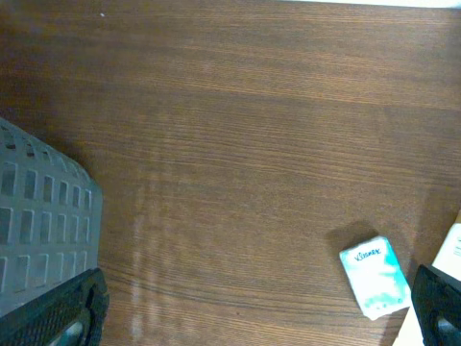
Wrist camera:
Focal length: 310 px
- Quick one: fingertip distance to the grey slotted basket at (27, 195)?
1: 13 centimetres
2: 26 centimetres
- 2
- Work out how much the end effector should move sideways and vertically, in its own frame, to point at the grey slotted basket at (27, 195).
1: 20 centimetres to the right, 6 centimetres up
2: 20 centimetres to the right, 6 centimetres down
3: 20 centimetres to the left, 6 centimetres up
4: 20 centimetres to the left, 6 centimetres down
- 4
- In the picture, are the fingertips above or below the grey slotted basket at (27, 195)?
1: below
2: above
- 1
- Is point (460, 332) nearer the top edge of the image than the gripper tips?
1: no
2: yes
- 1
